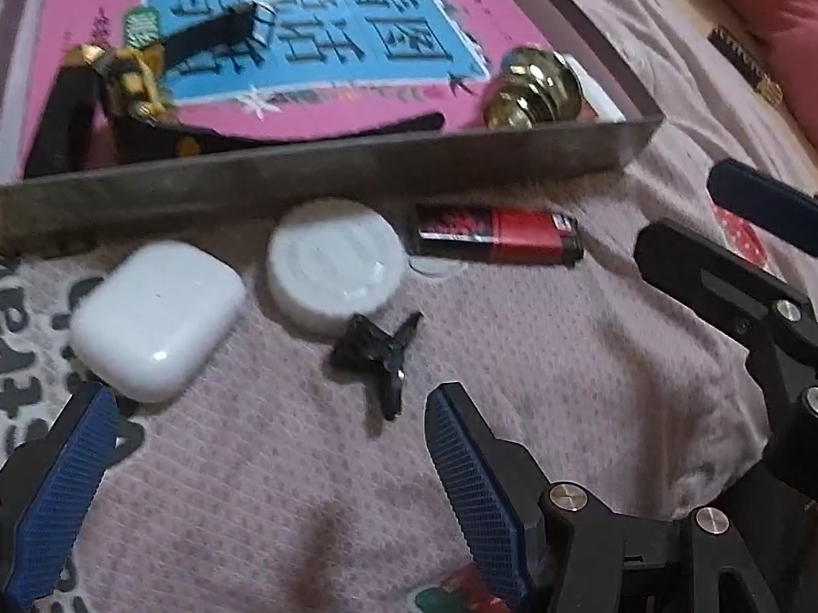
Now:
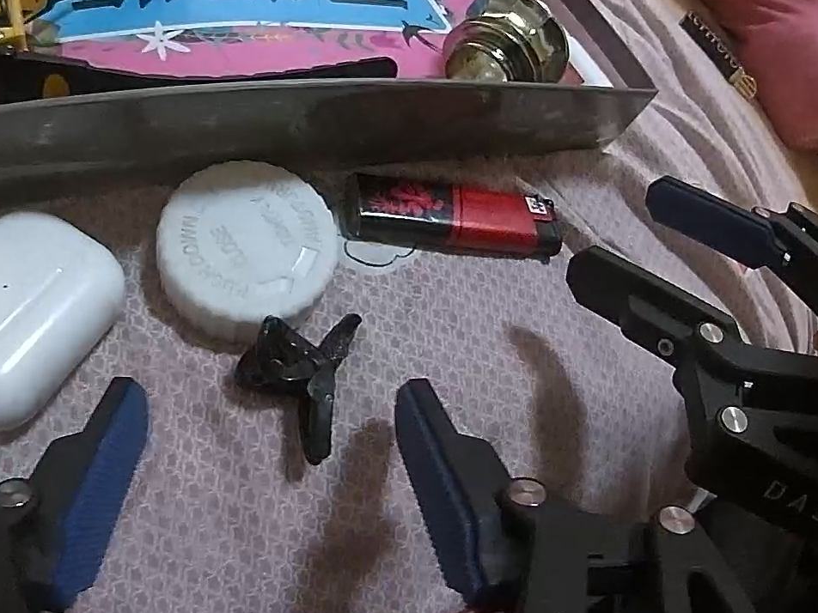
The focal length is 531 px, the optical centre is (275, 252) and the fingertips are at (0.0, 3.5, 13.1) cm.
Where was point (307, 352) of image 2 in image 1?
[384, 339]
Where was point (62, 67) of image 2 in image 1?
[194, 134]
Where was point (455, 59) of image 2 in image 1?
[491, 108]
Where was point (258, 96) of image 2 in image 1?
[341, 152]
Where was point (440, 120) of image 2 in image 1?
[481, 159]
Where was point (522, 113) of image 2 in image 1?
[547, 149]
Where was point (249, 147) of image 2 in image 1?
[333, 187]
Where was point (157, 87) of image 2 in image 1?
[267, 147]
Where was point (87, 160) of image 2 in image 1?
[211, 201]
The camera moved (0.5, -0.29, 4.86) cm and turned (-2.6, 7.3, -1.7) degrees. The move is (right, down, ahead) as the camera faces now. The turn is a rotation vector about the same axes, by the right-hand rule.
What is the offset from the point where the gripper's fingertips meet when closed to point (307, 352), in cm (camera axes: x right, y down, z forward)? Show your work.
Match in image 1: (384, 339)
Lens distortion: small
Without the rotation = (384, 339) rotated by (2.6, -7.3, 1.7) degrees = (312, 315)
Shift in y = 315 − 352 = -37 px
Pixels from centre = 315 − 252 = 63 px
Depth = (focal length × move down − pixels from centre × move ahead) / shift = (531 × (-0.29) − 63 × 4.86) / (-37) = (-153.99 − 306.18) / (-37) = -460.17 / (-37) = 12.4 cm
Right of the camera = (x − centre x) × depth / focal length = (307 − 275) × 12.4 / 531 = 0.7 cm
Down from the camera = (y − centre y) × depth / focal length = (352 − 252) × 12.4 / 531 = 2.3 cm
From the fingertips = (right, down, depth) − fingertips = (0.7, 2.3, 12.4) − (0.0, 3.5, 13.1) = (0.7, -1.2, -0.7) cm
Between the fingers? maybe
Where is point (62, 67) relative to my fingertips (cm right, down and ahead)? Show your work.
Match in image 1: (194, 134)
Lens distortion: too large to triangulate
Depth by eye ≈ 11.7 cm
Right of the camera ≈ -5.2 cm
Down from the camera ≈ -4.5 cm
From the fingertips = (right, down, depth) − fingertips = (-5.2, -4.5, 11.7) − (0.0, 3.5, 13.1) = (-5.2, -8.0, -1.4) cm
Between the fingers? no
